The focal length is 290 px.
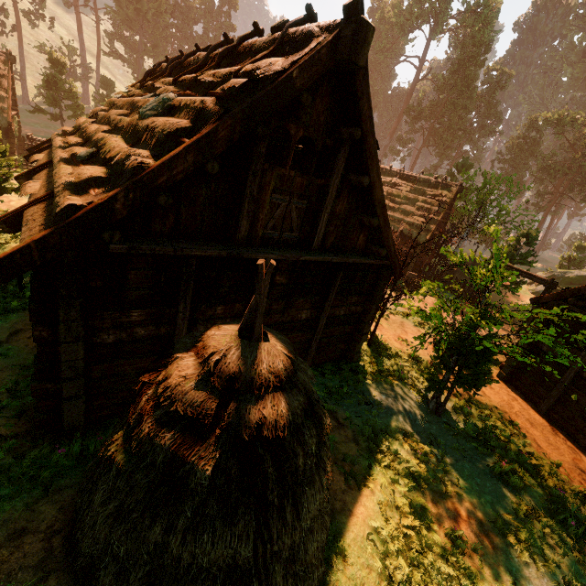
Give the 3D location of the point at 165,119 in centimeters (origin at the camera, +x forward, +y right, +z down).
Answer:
(507, -221, -300)

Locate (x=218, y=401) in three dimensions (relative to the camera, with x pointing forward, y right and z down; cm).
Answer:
(284, -72, 105)

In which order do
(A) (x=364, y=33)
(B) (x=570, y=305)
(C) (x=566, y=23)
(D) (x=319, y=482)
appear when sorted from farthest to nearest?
(C) (x=566, y=23), (B) (x=570, y=305), (A) (x=364, y=33), (D) (x=319, y=482)

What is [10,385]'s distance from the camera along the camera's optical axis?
5984 mm

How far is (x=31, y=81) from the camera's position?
54250mm

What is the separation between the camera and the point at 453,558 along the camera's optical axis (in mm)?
5328

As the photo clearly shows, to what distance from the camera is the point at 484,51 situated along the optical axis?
4544cm

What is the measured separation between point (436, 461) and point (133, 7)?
68.1 metres

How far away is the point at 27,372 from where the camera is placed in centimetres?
639

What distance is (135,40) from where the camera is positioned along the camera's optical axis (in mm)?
53188

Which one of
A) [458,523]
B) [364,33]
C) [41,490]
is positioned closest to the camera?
[41,490]

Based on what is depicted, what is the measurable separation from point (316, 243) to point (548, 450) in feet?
30.3

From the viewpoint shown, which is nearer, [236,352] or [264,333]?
[236,352]

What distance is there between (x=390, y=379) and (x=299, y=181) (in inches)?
280

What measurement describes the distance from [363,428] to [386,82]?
7072 centimetres

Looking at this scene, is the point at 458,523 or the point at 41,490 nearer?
the point at 41,490

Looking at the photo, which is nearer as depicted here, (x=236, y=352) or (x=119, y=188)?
(x=236, y=352)

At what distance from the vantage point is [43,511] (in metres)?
3.81

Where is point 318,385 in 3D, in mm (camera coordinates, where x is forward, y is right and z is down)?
(8445, 726, 2679)

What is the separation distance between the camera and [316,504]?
11.0ft

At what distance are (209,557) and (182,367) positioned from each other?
173cm

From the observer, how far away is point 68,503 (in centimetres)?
398

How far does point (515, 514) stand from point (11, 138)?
1359 inches
